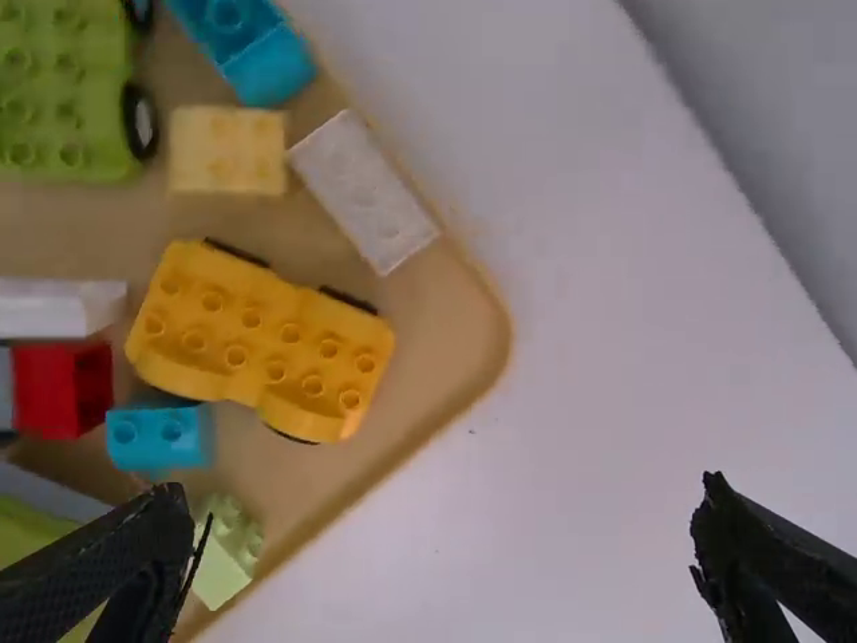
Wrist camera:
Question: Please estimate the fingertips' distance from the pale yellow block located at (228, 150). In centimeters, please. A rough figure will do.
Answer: 17 cm

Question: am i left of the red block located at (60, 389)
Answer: no

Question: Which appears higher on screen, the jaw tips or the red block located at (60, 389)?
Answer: the red block located at (60, 389)

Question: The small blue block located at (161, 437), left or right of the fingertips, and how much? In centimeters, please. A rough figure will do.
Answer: left by 10 cm

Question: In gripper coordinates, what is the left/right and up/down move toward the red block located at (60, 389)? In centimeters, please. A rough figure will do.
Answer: left by 14 cm, then down by 3 cm

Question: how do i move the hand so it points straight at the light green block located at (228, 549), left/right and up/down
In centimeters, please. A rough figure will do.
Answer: left by 9 cm, then down by 10 cm

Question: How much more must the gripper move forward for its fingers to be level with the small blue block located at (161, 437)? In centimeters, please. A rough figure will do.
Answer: 9 cm

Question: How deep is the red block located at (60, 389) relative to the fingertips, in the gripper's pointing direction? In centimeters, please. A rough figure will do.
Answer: 9 cm

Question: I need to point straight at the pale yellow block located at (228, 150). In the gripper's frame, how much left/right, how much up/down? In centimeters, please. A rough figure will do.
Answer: left by 8 cm, then up by 4 cm

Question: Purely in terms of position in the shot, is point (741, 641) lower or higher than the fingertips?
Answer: lower

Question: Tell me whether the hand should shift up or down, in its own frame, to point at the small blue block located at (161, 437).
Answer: down

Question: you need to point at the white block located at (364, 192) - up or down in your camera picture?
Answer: up

